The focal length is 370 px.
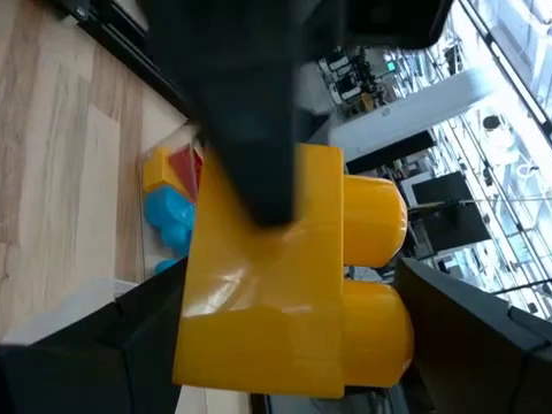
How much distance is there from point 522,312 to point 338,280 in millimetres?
37

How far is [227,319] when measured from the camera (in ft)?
0.28

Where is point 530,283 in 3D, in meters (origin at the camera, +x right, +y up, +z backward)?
(2.699, -0.812, -4.036)

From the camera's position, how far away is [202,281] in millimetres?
87

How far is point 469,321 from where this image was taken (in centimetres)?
7.3

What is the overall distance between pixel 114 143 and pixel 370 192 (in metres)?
0.38

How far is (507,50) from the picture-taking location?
13.997 feet

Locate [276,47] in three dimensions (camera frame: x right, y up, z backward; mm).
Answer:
(0, 35, -82)

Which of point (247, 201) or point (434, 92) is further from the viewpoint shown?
point (434, 92)

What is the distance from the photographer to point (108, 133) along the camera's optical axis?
1.340ft

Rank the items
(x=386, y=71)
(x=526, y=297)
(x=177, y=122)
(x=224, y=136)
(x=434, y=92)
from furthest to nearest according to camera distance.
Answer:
(x=386, y=71), (x=434, y=92), (x=526, y=297), (x=177, y=122), (x=224, y=136)

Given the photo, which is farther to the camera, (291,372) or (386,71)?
(386,71)

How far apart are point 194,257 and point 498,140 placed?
5116 mm

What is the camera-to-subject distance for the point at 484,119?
4.54m

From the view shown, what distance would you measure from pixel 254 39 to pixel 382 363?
8.0 centimetres

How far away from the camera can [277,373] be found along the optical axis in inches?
3.29

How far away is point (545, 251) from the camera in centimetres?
403.3

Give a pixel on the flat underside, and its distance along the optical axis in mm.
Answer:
(189, 311), 85 mm
